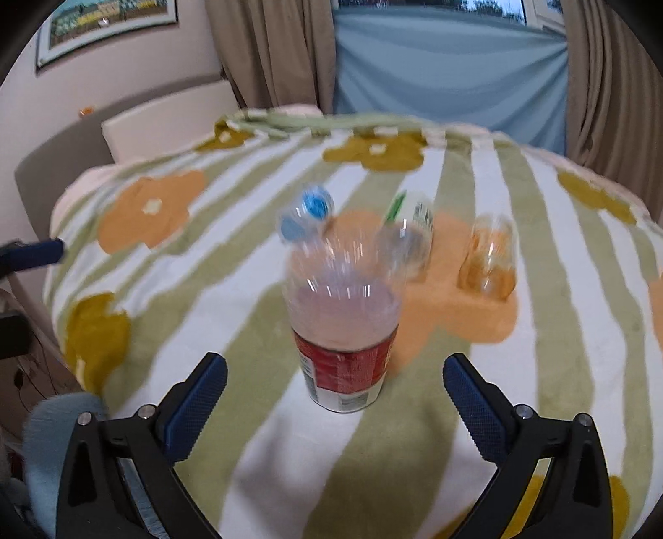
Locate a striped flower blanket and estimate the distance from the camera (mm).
(257,437), 157 mm
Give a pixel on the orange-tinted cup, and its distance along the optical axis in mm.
(489,265), 212 mm
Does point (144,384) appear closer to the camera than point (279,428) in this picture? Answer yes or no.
No.
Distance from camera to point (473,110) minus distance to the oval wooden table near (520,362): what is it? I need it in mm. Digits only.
Not in view.
